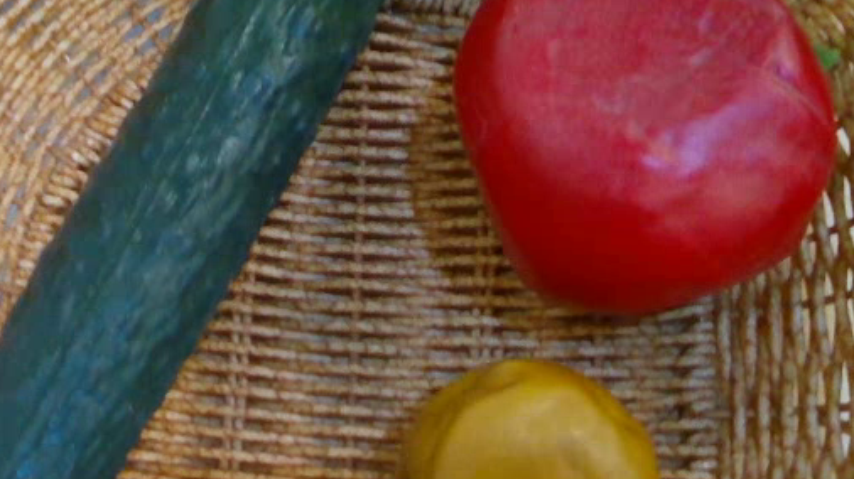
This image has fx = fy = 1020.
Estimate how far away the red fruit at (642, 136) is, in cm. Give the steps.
True span ≈ 6.7 cm
Edge pixels: (463, 136), (836, 136)
Apparent span = 836 − 463 = 373 px
Depth = focal length × true span / apparent span = 1020 × 6.7 / 373 = 18.3 cm
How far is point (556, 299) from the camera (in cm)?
21.7
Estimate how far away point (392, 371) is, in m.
0.246
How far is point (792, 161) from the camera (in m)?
0.184
